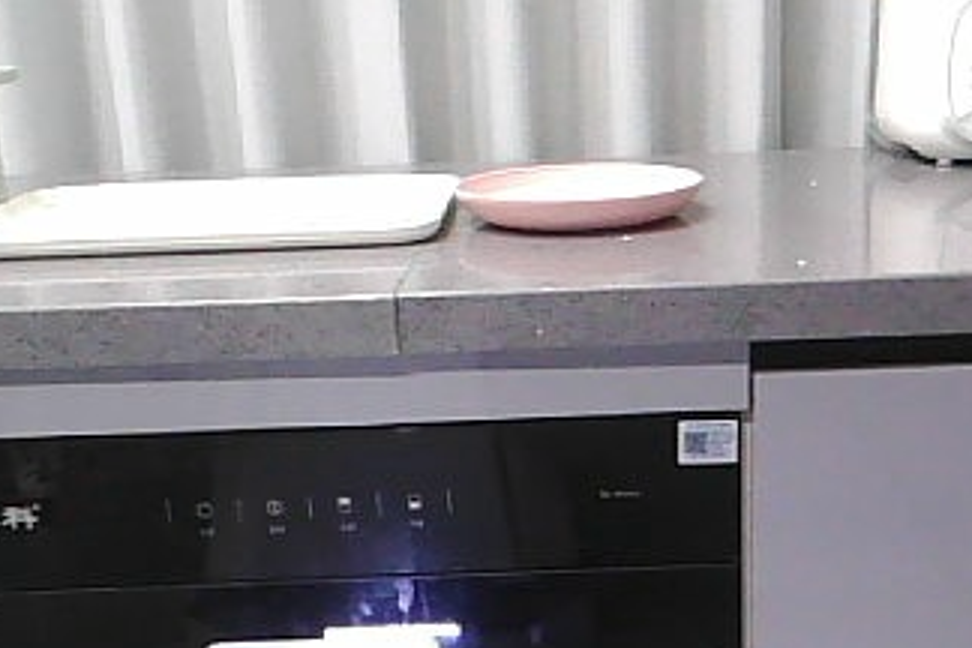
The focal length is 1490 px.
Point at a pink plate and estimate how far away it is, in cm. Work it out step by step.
Location: (487, 193)
Edge pixels: (457, 196), (691, 196)
Size in the image = 691 - 457 = 234 px
True size ≈ 17.7 cm
Distance from the camera = focal length · true size / size in the image = 1490 · 17.7 / 234 = 112.7 cm
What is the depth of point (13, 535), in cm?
100.6
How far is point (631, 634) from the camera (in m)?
1.039
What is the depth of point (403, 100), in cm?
150.4
